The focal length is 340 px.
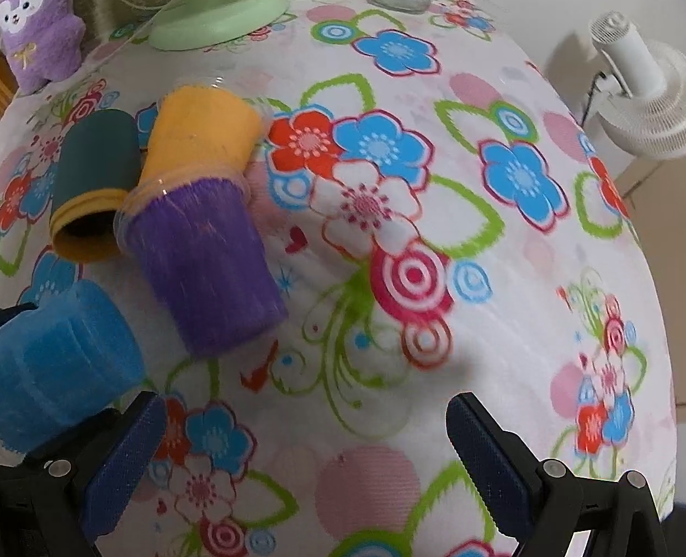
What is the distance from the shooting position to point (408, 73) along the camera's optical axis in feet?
0.867

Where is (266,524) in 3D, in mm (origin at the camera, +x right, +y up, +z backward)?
(-38, -133, -146)

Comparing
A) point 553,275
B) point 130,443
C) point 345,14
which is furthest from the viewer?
point 345,14

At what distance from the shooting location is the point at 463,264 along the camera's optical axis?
0.201 meters

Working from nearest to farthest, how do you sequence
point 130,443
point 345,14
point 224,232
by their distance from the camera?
point 130,443 < point 224,232 < point 345,14

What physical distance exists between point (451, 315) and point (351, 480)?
10.8 cm

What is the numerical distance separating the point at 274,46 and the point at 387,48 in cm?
11.1

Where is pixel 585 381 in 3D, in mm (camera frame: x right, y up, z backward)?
(166, -65, -179)

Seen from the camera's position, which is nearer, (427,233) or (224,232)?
(224,232)

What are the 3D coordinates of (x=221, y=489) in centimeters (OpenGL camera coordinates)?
(-6.4, -11.6, -15.1)

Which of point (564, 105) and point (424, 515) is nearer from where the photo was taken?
point (424, 515)

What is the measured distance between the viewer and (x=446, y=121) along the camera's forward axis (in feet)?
0.800

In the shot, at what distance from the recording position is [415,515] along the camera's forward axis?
152 mm

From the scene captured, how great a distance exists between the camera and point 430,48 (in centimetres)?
28.4

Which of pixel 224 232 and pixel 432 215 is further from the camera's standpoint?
pixel 432 215

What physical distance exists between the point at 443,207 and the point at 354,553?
218mm

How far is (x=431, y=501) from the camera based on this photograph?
15.5 cm

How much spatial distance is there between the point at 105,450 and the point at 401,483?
0.489ft

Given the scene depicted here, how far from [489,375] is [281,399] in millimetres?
120

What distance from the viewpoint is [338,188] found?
21.6 centimetres

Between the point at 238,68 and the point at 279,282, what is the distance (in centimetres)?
22.0

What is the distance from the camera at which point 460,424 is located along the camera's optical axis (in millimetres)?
102

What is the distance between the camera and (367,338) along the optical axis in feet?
0.605
